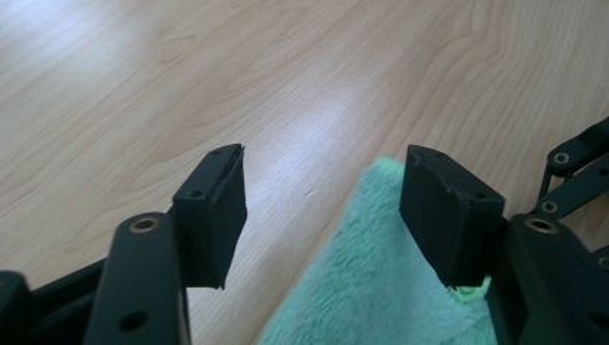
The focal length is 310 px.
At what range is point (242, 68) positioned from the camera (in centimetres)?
21.3

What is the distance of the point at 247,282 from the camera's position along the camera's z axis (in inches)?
6.35

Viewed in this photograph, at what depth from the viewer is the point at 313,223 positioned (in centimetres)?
17.6

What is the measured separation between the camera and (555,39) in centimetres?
24.9

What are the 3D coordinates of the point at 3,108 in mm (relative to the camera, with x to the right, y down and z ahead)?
(-184, -39, 190)

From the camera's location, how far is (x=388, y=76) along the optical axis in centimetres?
22.0

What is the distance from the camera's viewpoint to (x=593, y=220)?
185 millimetres

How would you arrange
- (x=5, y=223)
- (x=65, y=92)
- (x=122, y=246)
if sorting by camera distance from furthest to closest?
(x=65, y=92) > (x=5, y=223) > (x=122, y=246)

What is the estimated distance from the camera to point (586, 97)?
22.6cm

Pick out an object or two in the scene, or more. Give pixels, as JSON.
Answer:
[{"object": "towel", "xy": [374, 286]}]

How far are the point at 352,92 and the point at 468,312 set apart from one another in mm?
146

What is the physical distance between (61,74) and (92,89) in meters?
0.026

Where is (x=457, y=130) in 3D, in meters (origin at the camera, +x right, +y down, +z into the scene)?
(0.102, -0.029, 0.208)

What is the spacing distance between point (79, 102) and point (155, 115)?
0.049 meters

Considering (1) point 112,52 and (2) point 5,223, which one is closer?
(2) point 5,223

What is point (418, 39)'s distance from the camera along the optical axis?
0.776ft

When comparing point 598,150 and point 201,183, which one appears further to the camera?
point 598,150

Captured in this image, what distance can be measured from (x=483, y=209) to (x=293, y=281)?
0.365ft
